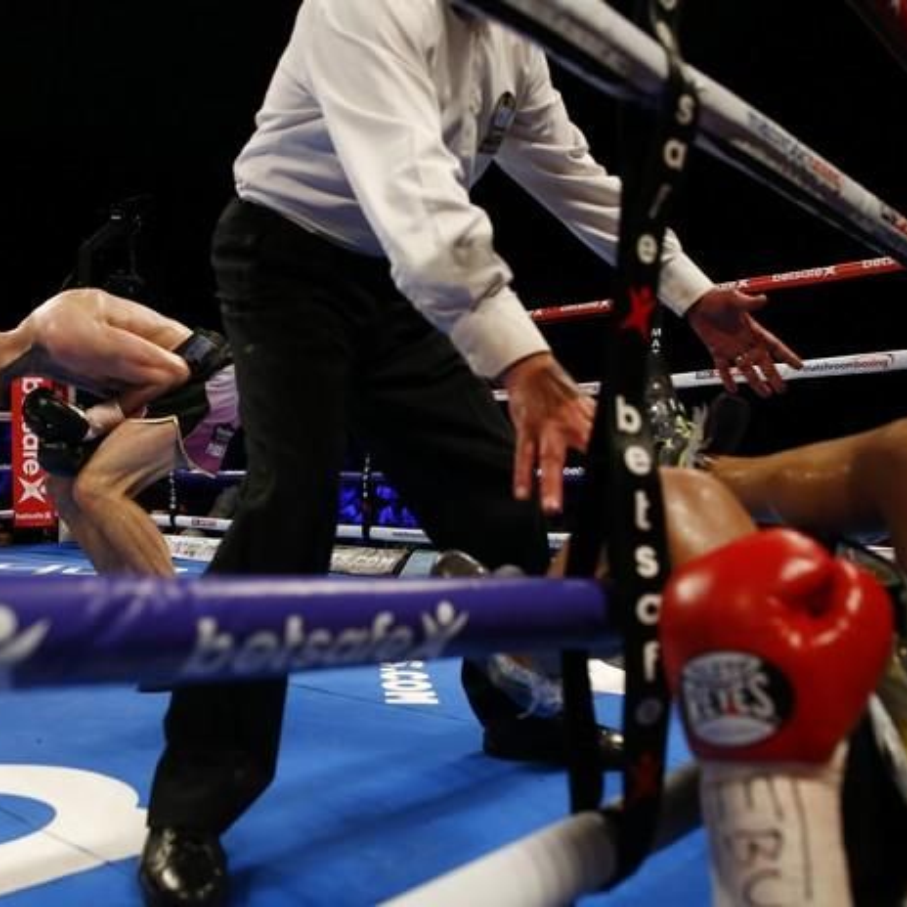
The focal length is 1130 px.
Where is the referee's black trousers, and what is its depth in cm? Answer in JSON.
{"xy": [296, 458], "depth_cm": 148.1}
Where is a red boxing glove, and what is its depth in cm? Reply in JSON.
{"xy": [773, 647], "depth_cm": 91.3}
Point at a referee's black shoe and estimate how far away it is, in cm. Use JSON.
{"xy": [546, 741], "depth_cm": 177.9}
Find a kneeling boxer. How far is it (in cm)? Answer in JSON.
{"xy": [108, 434], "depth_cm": 293.5}
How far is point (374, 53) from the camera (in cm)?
127.0
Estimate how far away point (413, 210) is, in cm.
117.2
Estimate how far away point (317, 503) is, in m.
1.494
